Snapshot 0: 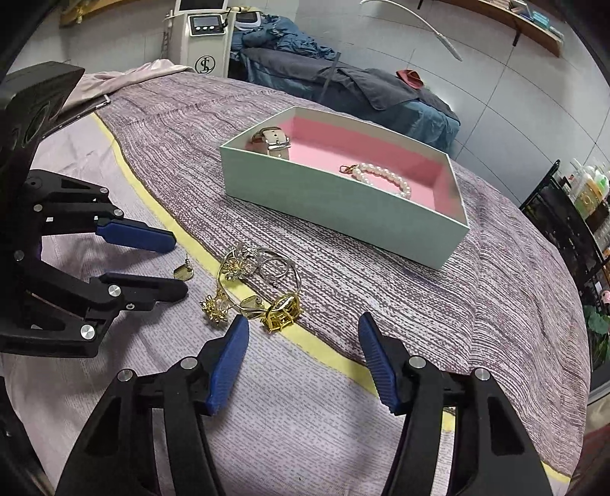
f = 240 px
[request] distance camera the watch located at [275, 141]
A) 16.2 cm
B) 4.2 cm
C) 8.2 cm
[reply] A) 16.2 cm
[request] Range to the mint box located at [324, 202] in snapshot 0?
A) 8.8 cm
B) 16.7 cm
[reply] B) 16.7 cm
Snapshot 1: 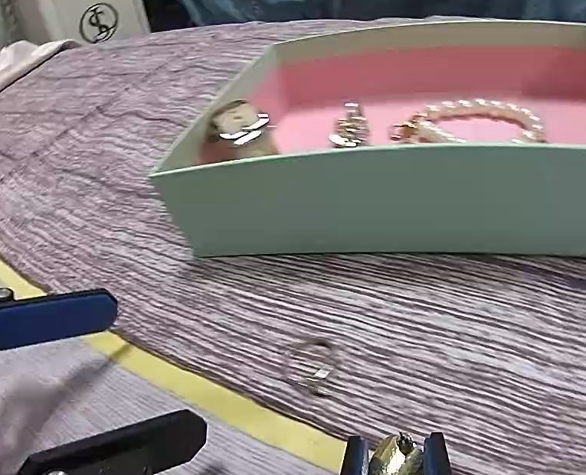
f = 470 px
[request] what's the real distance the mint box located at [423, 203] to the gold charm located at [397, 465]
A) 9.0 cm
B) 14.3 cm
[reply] A) 9.0 cm
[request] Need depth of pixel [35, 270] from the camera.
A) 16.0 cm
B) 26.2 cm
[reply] B) 26.2 cm
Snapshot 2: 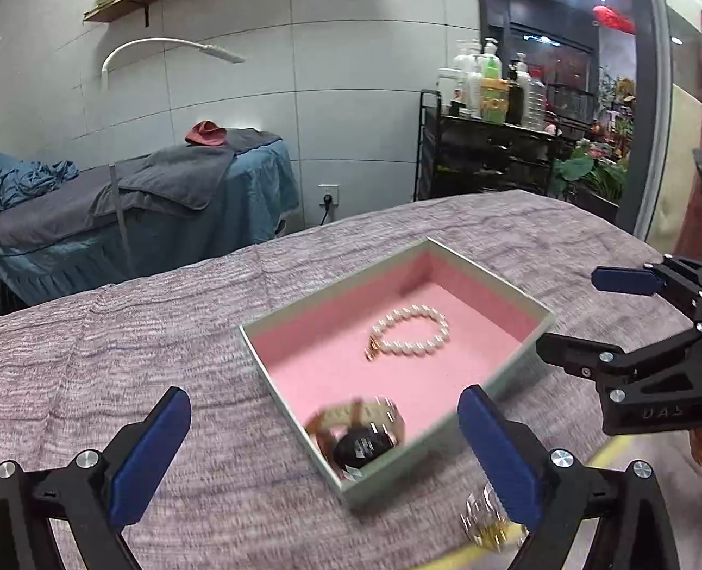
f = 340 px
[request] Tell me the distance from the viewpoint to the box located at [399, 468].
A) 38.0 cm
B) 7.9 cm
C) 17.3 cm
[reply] C) 17.3 cm
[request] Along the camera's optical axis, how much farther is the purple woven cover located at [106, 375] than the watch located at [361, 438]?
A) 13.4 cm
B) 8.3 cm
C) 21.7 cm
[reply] B) 8.3 cm
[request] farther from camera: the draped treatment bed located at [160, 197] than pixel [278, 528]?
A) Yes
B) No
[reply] A) Yes
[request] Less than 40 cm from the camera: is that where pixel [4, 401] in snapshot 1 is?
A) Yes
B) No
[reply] A) Yes
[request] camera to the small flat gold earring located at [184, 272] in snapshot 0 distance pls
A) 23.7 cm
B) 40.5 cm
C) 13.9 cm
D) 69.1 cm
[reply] C) 13.9 cm
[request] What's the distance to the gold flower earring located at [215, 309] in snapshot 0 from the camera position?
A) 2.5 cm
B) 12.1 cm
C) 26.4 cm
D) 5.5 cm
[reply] B) 12.1 cm
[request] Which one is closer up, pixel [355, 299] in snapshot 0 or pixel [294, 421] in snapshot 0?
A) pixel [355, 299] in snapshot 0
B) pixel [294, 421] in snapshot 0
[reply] B) pixel [294, 421] in snapshot 0
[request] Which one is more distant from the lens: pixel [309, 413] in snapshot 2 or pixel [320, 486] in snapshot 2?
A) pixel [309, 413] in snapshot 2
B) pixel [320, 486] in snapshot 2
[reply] A) pixel [309, 413] in snapshot 2
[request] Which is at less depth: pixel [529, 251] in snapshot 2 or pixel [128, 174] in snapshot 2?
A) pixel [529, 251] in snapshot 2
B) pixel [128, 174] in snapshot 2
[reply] A) pixel [529, 251] in snapshot 2
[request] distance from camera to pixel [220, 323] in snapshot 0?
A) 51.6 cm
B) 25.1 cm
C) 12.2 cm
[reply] C) 12.2 cm
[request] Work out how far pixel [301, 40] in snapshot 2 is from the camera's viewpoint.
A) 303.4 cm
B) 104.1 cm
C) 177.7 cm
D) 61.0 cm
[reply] B) 104.1 cm
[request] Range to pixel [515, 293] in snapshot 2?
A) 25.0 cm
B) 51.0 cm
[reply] A) 25.0 cm
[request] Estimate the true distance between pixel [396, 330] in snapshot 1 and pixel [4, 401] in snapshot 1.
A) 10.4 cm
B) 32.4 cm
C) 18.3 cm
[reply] C) 18.3 cm
